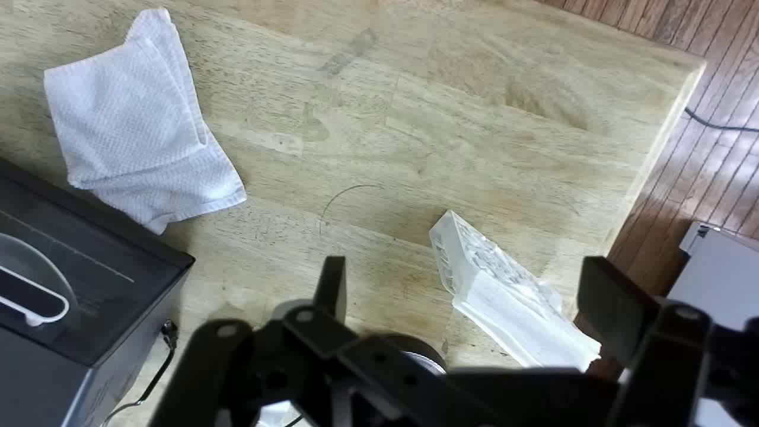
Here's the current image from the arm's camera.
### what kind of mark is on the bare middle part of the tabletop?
a thin dark curved line

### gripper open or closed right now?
open, jaws wide apart

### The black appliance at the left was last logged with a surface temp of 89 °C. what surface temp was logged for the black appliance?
It was logged at 89 °C.

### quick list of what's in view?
A wooden table with a folded white cloth, a clear and white box-like item, a black appliance and a dark round object, plus a pale boxy item off to the side, cables and the black gripper.

### How wide must the gripper open to fit around the cloth at pixel (139,125)?
17 centimeters

